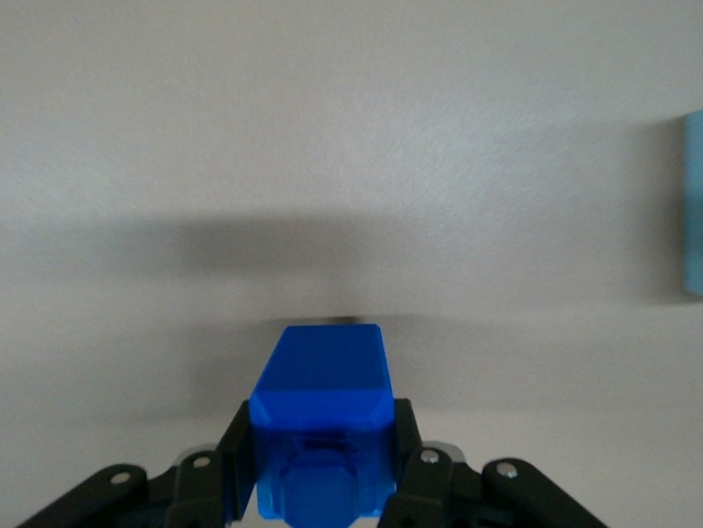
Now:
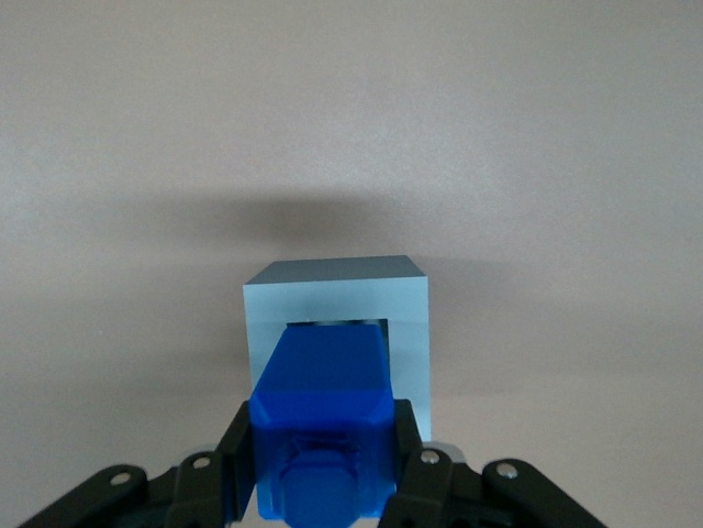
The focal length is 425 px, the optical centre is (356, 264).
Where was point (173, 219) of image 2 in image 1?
[552, 69]
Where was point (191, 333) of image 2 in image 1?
[567, 226]
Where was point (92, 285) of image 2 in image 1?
[439, 164]
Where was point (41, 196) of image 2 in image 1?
[376, 43]
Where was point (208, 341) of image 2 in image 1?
[588, 235]
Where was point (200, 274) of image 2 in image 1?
[584, 144]
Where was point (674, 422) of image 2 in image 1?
out of view
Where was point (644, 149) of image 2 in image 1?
out of view
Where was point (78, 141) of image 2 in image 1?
out of view
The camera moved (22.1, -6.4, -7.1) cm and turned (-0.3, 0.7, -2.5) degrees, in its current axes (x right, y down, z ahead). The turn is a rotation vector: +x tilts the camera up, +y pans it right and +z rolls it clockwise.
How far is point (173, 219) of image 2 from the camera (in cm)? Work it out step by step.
Match in image 1: (552, 69)
Lens distortion: small
Corrected for the turn = (552, 69) rotated by (0.3, -0.7, 2.5) degrees = (555, 76)
Disparity in x = 555 − 173 = 382 px
Pixels from centre = 555 − 356 = 199 px
Depth = (focal length × move right − pixels from centre × move ahead) / disparity = (425 × 22.1 − 199 × (-7.1)) / 382 = (9392.5 − (-1412.9)) / 382 = 10805.4 / 382 = 28.3 cm
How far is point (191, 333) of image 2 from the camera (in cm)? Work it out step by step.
Match in image 1: (567, 226)
Lens distortion: small
Corrected for the turn = (567, 226) rotated by (0.3, -0.7, 2.5) degrees = (562, 233)
Disparity in x = 562 − 191 = 371 px
Pixels from centre = 562 − 356 = 206 px
Depth = (focal length × move right − pixels from centre × move ahead) / disparity = (425 × 22.1 − 206 × (-7.1)) / 371 = (9392.5 − (-1462.6)) / 371 = 10855.1 / 371 = 29.3 cm
